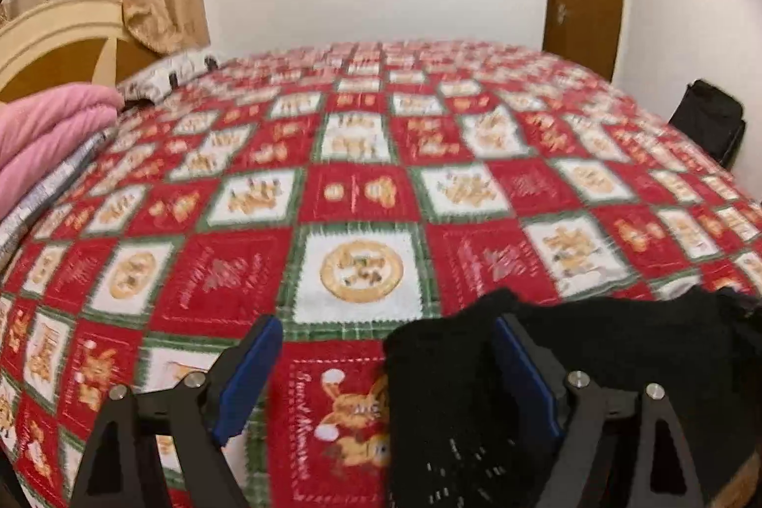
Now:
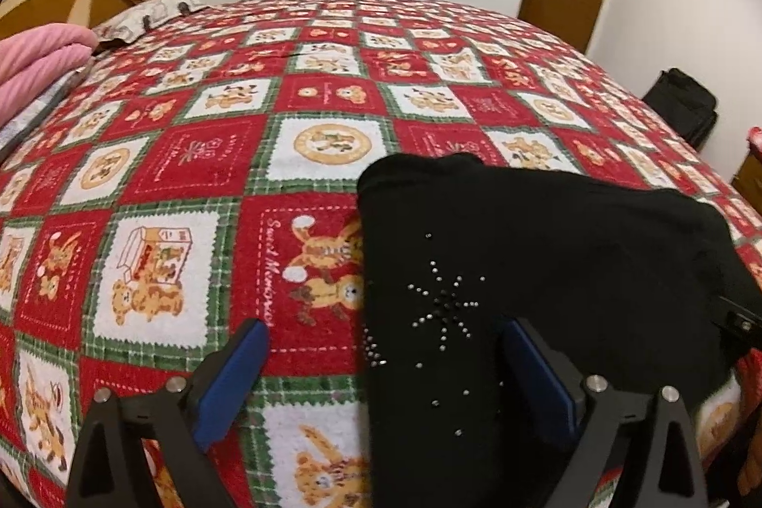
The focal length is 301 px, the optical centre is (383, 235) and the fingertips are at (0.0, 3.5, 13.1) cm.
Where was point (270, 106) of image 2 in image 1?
[294, 214]
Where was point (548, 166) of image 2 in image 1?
[591, 265]
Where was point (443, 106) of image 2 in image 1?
[479, 196]
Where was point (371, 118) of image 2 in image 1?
[402, 228]
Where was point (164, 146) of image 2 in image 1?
[189, 262]
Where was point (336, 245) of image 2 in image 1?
[366, 403]
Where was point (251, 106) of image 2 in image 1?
[275, 214]
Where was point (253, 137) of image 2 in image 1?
[278, 261]
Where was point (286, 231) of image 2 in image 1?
[317, 386]
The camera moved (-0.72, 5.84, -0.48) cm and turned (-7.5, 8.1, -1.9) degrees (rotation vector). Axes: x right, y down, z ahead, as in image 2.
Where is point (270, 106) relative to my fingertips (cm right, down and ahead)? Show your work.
In image 1: (294, 214)
Lens distortion: too large to triangulate
Estimated depth: about 22.3 cm
Right of the camera: about -9.5 cm
Down from the camera: about -10.8 cm
Offset = (right, down, depth) - fingertips = (-9.5, -10.8, 22.3) - (0.0, 3.5, 13.1) = (-9.5, -14.3, 9.2) cm
Would the fingertips close on that exact spot? no
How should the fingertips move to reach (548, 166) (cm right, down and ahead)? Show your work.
In image 1: (591, 265)
Lens distortion: too large to triangulate
Estimated depth: about 22.0 cm
Right of the camera: about 13.8 cm
Down from the camera: about -5.8 cm
Offset = (right, down, depth) - fingertips = (13.8, -5.8, 22.0) - (0.0, 3.5, 13.1) = (13.8, -9.3, 8.9) cm
Would the fingertips close on that exact spot? no
